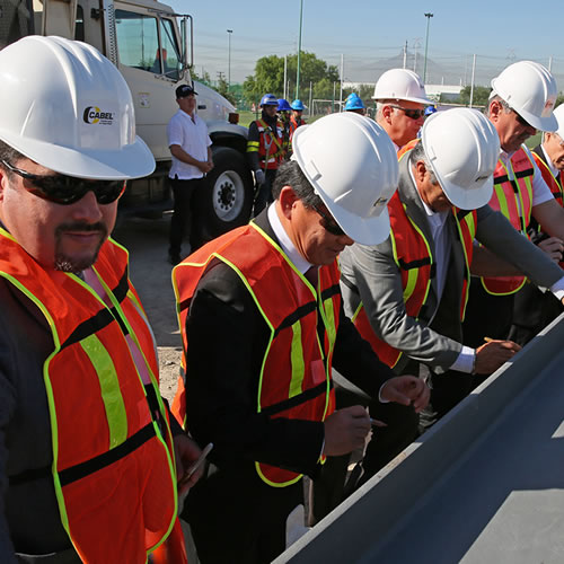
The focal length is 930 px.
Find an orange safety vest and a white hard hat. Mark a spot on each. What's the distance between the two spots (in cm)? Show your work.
Orange safety vest: at (285, 323), depth ≈ 192.1 cm
White hard hat: at (350, 172), depth ≈ 190.9 cm
Offset across the image ≈ 33.8 cm
Depth offset = 192.1 - 190.9 = 1.2 cm
Distance = √(offset across the image² + depth offset²) = √(33.8² + 1.2²) = 33.8 cm
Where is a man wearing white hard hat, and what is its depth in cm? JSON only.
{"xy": [401, 105], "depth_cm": 314.1}
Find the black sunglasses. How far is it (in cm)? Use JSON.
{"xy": [410, 112], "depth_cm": 312.6}
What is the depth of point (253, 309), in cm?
188.0
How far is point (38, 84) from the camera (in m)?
1.632
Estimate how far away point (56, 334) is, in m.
1.618
